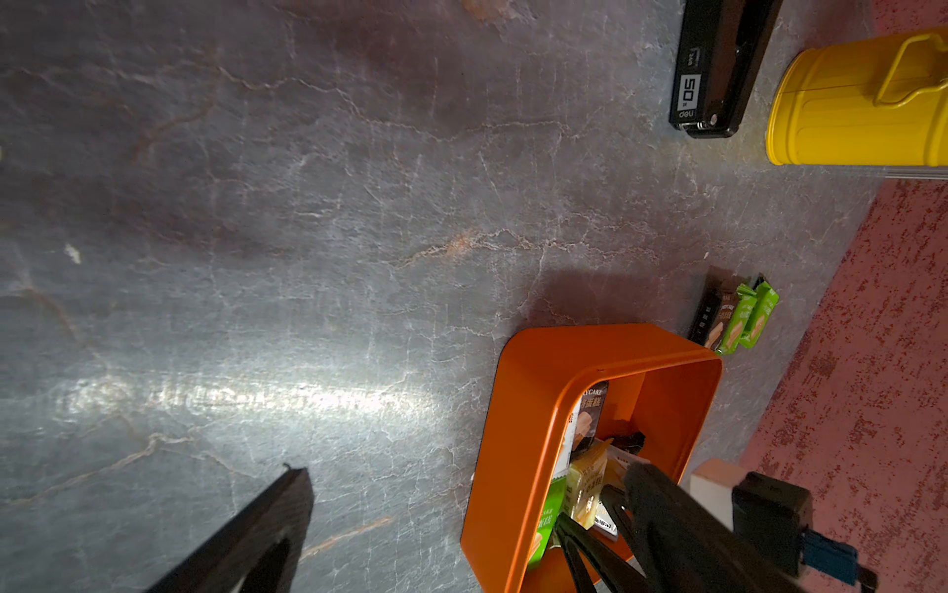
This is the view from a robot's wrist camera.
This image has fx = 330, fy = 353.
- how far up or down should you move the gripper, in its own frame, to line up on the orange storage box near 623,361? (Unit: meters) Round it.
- Move 0.04 m down.
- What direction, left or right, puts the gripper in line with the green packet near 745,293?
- Right.
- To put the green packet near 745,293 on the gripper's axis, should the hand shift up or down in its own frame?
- In gripper coordinates, pointing straight at the green packet near 745,293 requires the gripper to move down.
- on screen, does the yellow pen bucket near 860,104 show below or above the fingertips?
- In the camera image, the yellow pen bucket near 860,104 is above the fingertips.
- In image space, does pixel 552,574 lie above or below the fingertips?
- In the picture, pixel 552,574 is below the fingertips.
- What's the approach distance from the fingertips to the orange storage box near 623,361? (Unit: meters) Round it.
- Around 0.10 m to go.
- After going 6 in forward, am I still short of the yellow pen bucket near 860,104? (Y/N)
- Y.
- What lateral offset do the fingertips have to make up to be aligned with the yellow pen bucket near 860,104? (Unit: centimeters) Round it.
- I'd say 29 cm right.
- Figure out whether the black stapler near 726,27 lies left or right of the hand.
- The black stapler near 726,27? right.
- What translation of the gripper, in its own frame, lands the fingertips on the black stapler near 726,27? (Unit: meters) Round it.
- It's 0.15 m right, 0.13 m up and 0.18 m forward in the gripper's frame.
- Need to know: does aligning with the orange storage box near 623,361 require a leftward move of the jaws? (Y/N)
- N.
